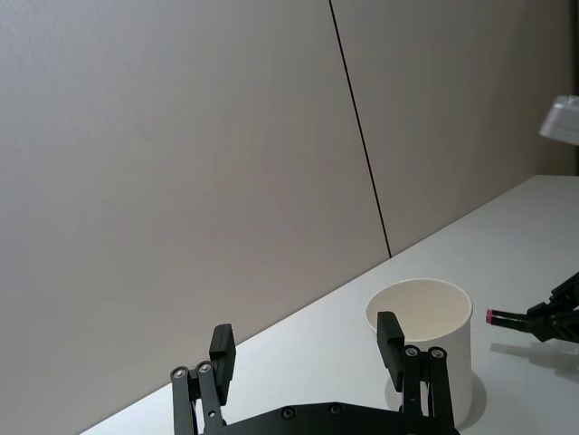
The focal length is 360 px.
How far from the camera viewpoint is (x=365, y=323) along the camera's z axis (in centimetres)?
46.8

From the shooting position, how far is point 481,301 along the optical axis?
0.45 meters

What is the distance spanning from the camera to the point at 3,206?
0.36 meters

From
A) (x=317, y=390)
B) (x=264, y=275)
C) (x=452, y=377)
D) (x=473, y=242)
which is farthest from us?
(x=473, y=242)

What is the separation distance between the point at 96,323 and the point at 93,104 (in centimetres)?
25.2

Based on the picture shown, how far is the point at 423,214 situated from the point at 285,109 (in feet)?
1.06

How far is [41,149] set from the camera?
14.61 inches

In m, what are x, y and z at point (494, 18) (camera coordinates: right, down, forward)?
(0.365, -0.346, 0.633)

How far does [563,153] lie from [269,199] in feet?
2.36

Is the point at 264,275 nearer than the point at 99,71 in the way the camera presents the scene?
No

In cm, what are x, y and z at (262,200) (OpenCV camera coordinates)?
(-3.9, -1.6, 49.7)

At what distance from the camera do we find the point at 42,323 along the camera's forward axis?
1.296ft

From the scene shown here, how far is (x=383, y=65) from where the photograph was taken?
0.55 m

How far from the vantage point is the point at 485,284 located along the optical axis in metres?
0.47

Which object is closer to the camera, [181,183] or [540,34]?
[181,183]

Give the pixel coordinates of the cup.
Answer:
(425, 344)

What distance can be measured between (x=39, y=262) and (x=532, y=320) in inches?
19.59

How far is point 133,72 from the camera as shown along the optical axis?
0.40 meters
